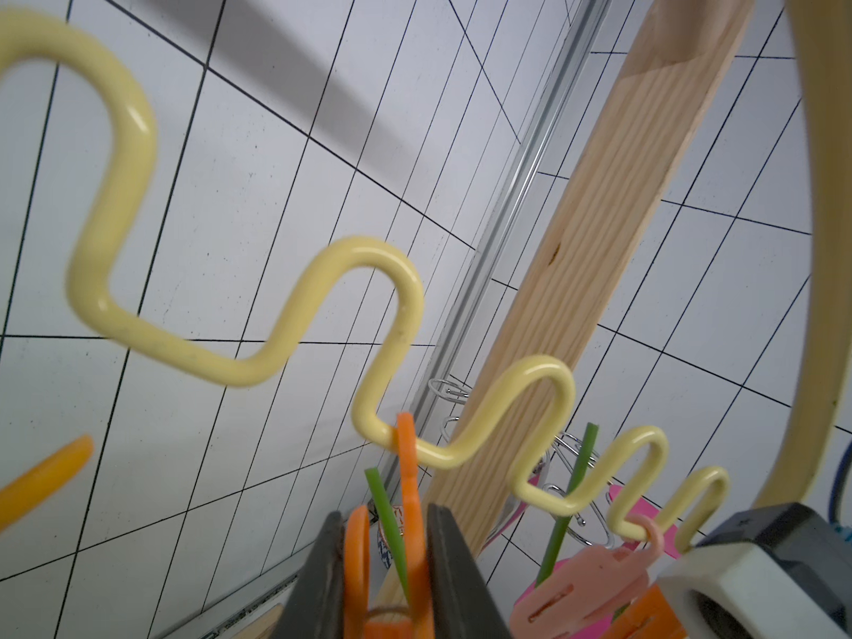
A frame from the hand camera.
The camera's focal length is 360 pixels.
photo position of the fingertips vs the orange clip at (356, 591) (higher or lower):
Higher.
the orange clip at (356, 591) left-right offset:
Left: 0.5 cm.
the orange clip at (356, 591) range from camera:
7.4 cm.
